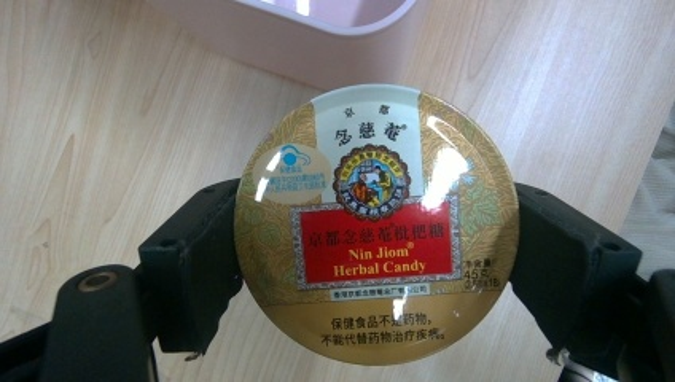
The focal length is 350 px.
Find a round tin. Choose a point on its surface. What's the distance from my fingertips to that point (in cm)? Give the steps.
Where the fingertips would meet: at (366, 214), depth ≈ 11.4 cm
Round tin: at (376, 223), depth ≈ 8.2 cm
Forward = object depth - fingertip depth = 8.2 - 11.4 = -3.2 cm
Right of the fingertips ≈ 0.0 cm
Down from the fingertips ≈ 0.0 cm
Distance = √(forward² + right² + down²) = √((-3.2)² + 0.0² + 0.0²) = 3.2 cm
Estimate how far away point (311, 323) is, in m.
0.085
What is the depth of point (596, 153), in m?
0.227
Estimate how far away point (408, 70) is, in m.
0.240
